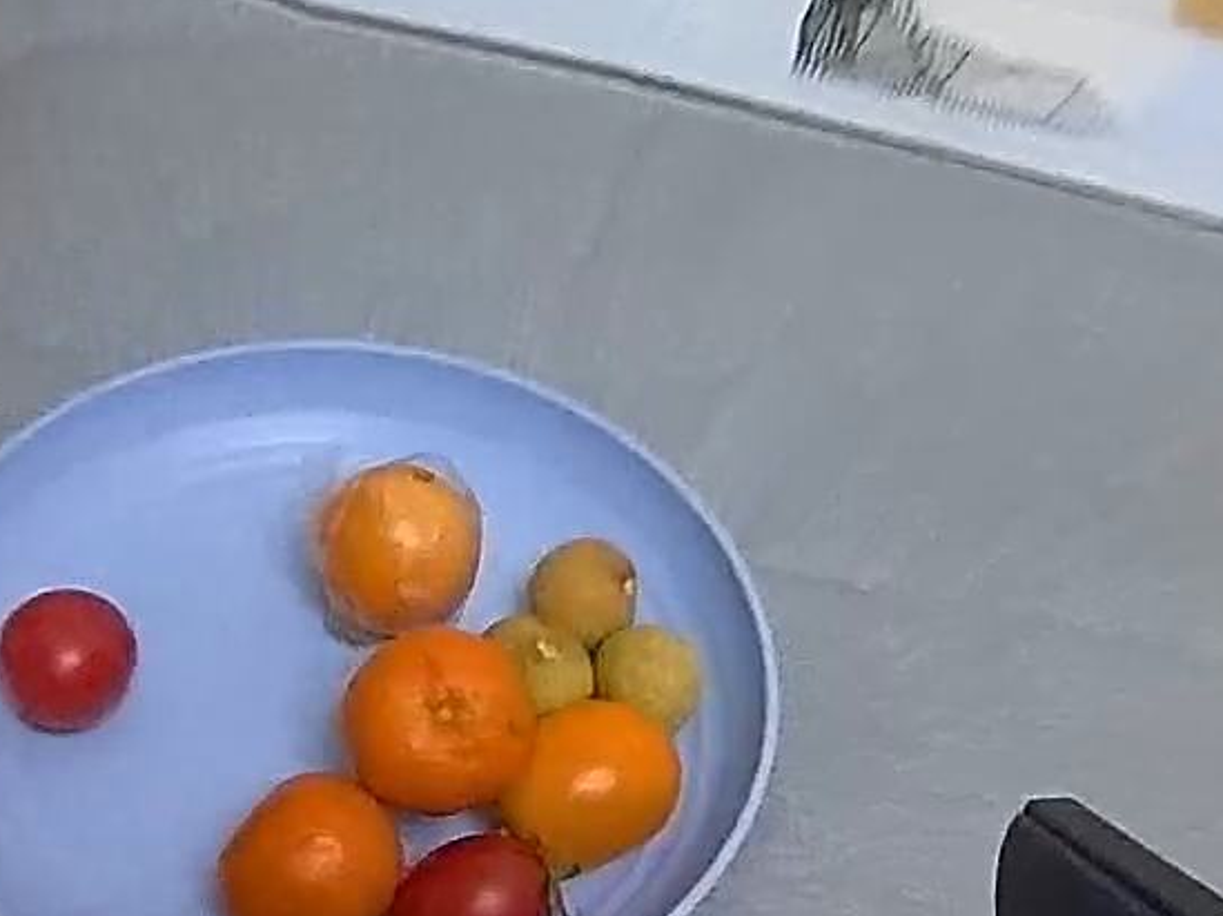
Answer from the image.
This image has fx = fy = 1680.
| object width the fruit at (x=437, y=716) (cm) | 3.9 |
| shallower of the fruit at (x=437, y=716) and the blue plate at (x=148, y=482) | fruit |
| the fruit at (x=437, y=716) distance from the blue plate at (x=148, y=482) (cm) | 12.0 |
